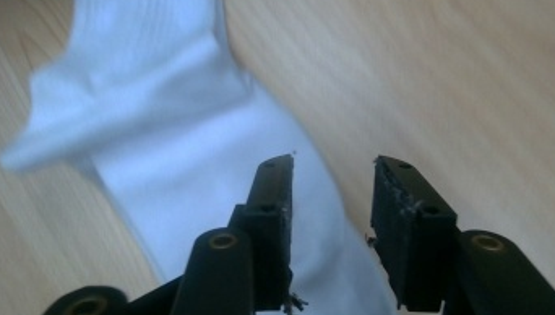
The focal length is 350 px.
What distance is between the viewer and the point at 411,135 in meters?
0.173

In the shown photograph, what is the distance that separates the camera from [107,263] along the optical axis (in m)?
0.159

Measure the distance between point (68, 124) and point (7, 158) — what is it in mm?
31

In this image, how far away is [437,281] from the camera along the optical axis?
7.3cm

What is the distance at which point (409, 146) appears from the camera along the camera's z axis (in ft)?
0.565

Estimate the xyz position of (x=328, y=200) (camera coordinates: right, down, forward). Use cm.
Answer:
(2.4, 2.0, 16.5)

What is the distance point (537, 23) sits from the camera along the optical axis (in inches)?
7.43

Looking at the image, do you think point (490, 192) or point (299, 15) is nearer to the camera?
point (490, 192)

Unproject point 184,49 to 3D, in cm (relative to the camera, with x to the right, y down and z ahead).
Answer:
(-4.6, -5.3, 17.9)

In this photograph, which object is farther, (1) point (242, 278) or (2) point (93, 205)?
(2) point (93, 205)

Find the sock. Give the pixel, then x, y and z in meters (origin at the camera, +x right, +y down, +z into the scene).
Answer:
(198,163), at (-0.036, 0.003, 0.167)

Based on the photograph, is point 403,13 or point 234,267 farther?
point 403,13

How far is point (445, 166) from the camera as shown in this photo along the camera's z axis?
17.0 centimetres

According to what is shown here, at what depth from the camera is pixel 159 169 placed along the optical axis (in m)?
0.166

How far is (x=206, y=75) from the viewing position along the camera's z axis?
0.576ft

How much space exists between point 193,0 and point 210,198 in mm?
102

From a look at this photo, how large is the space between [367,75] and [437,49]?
0.042 metres

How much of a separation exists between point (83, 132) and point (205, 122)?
0.185 feet
